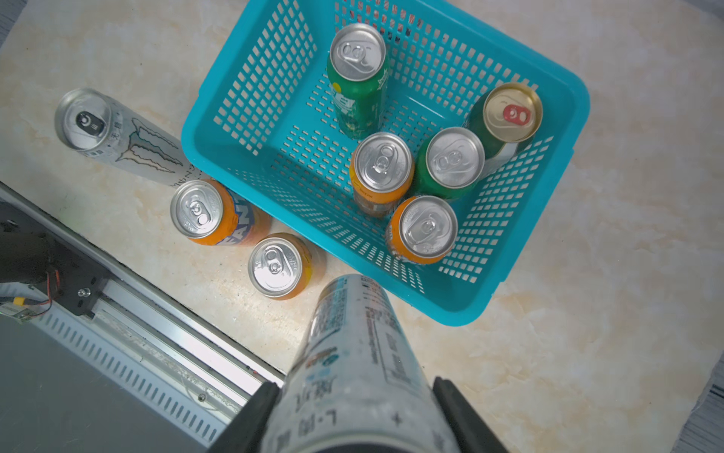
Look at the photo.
Question: Which lies at a shorter distance from the camera: the point at x=492, y=275 or the point at x=225, y=346? Return JSON.
Answer: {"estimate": "point at x=492, y=275"}

Question: Can you tell me which is farther away, the point at x=482, y=249 or the point at x=116, y=77? Return JSON.
Answer: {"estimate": "point at x=116, y=77"}

Question: Distance from camera: which is greater, the point at x=583, y=335 or the point at x=458, y=64? Return JSON.
Answer: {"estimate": "point at x=583, y=335"}

Question: depth of the point at x=71, y=228
[cm] No need to be exact. Return JSON.
Answer: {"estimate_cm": 38}

Question: Give me the direct distance from the point at x=458, y=64 to the point at x=71, y=228. [cm] No need to be exact. Return JSON.
Answer: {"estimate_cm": 57}

Question: If you measured straight from the point at x=116, y=77 to the point at x=492, y=275 with a ruler, what would you get in cm? No need to be exact. Return JSON.
Answer: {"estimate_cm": 58}

